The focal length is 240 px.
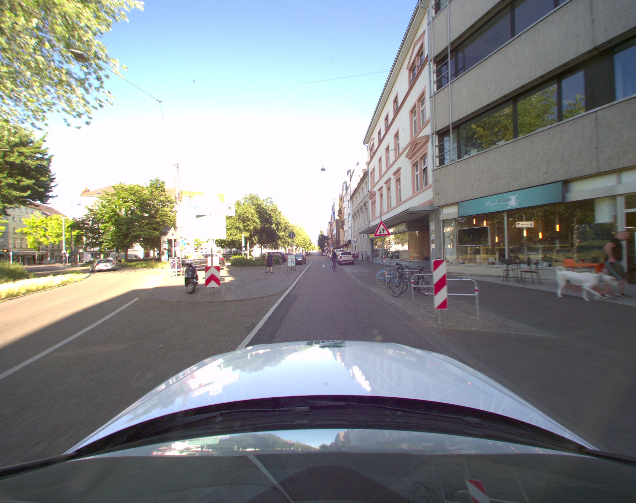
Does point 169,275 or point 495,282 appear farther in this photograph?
point 169,275

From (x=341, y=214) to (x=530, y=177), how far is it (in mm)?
59047

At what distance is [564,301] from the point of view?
5.86 meters

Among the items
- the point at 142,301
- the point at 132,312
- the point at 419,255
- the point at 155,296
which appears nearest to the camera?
the point at 132,312

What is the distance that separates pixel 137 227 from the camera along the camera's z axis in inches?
1270

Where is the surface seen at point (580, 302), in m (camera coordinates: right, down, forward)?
(6.21, 1.25, 5.72)

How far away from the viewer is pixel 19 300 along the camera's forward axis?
9.06 metres

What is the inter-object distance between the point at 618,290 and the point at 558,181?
4122 mm

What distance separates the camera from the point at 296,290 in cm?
976

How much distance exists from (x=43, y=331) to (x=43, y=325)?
0.65 m

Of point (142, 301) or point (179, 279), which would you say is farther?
point (179, 279)

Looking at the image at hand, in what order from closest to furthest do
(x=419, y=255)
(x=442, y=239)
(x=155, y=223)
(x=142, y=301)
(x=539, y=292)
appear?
1. (x=539, y=292)
2. (x=142, y=301)
3. (x=442, y=239)
4. (x=419, y=255)
5. (x=155, y=223)

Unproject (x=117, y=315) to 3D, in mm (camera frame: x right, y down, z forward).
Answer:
(-5201, 1634, 6054)

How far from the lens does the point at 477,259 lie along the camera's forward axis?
1128cm

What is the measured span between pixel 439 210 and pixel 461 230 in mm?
1716

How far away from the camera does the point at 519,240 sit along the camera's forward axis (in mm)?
12666

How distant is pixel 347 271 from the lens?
19.6 metres

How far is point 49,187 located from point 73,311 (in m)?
45.2

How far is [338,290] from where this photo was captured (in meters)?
9.74

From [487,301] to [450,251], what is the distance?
694cm

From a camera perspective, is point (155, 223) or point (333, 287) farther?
point (155, 223)

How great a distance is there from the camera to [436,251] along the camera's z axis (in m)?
13.6

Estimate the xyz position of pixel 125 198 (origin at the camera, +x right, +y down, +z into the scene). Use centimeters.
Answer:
(-3115, -801, 3752)
